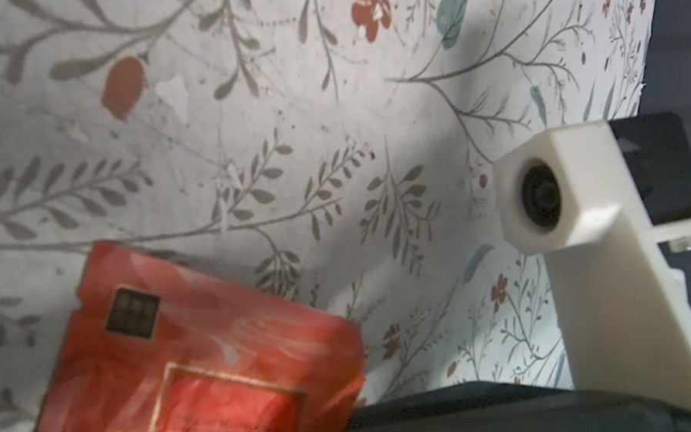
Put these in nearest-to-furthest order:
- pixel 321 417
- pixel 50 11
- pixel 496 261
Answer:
1. pixel 50 11
2. pixel 321 417
3. pixel 496 261

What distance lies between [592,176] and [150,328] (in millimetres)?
131

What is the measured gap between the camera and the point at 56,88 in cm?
8.3

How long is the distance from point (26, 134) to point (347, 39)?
87 mm

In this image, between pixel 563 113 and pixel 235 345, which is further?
pixel 563 113

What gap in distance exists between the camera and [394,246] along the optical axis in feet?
0.587

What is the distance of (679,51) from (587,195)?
0.395 meters

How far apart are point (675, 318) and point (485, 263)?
3.73 inches

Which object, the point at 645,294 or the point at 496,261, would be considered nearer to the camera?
the point at 645,294

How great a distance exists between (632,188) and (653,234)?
14mm

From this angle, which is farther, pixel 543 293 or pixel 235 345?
pixel 543 293

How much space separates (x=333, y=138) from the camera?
144mm

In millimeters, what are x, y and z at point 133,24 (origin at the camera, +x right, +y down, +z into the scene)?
(-39, -33, 93)

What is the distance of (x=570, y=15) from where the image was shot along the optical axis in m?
0.281

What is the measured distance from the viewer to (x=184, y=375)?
110 millimetres

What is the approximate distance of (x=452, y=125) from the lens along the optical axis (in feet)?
0.650

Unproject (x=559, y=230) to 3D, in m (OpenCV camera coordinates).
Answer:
(0.064, 0.005, 0.168)

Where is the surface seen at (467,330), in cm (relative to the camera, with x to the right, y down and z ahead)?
(5.4, 4.9, 24.2)

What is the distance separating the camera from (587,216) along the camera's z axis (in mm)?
160

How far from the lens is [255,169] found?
12.2 centimetres

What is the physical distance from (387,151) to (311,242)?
0.041 m

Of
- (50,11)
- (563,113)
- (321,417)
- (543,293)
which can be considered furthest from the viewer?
(543,293)

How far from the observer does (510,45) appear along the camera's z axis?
0.229 m
